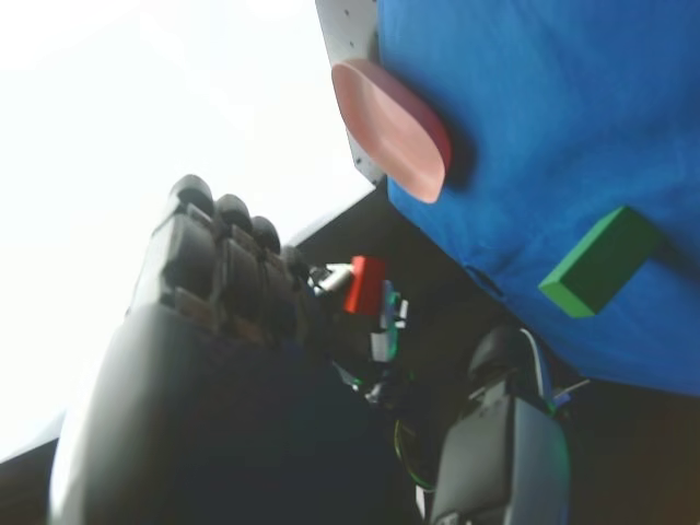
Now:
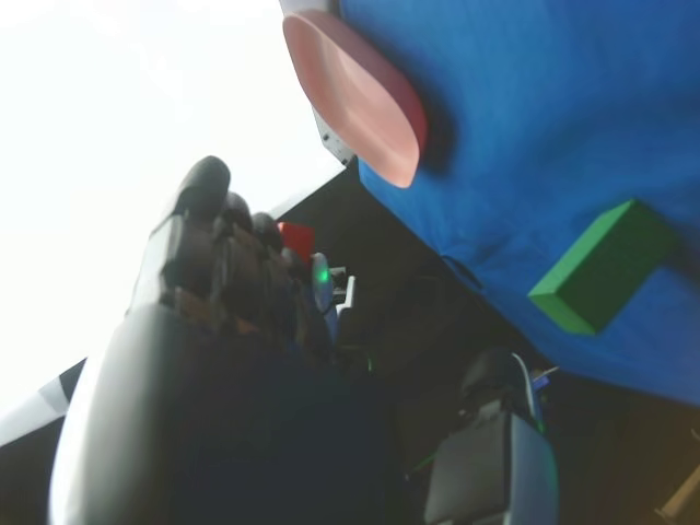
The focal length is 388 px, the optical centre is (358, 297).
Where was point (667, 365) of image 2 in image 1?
[674, 357]
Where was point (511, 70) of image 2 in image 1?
[519, 105]
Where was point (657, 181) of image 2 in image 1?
[639, 189]
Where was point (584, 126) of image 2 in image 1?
[579, 147]
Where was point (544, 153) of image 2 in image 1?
[549, 170]
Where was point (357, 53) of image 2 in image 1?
[392, 90]
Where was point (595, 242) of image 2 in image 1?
[592, 239]
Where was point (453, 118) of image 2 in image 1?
[473, 143]
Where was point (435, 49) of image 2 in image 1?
[458, 88]
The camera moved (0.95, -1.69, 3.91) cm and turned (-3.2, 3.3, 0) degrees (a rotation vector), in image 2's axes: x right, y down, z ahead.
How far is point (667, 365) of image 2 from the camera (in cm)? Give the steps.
Same point in image 1: (674, 357)
Lens distortion: too large to triangulate
Depth ≈ 24.7 cm
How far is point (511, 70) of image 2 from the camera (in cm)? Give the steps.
Same point in image 1: (519, 105)
Lens distortion: too large to triangulate
Depth ≈ 15.3 cm
